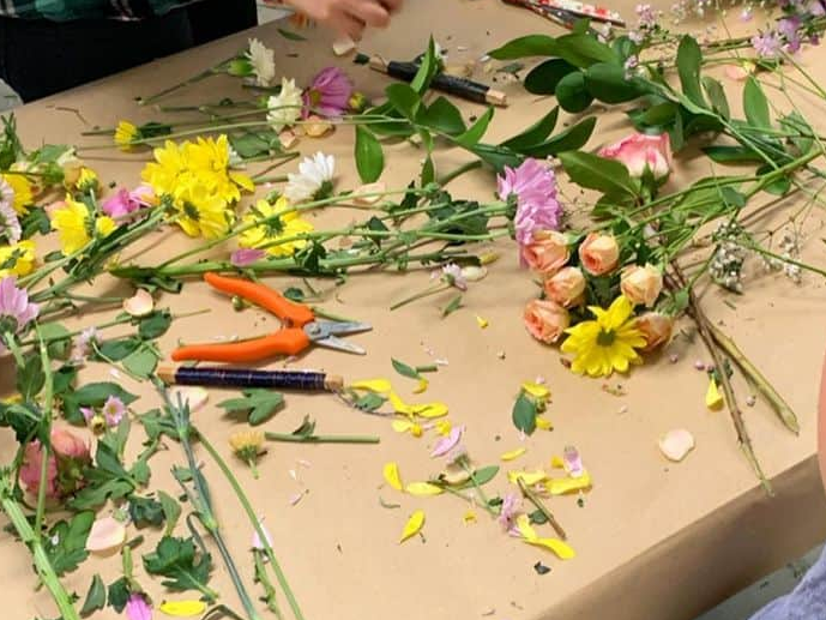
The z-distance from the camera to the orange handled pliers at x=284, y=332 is 943 mm.
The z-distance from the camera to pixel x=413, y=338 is 950 mm.
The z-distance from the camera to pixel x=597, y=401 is 918 mm.
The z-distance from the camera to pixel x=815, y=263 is 986 mm.
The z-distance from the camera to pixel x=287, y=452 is 896 mm.
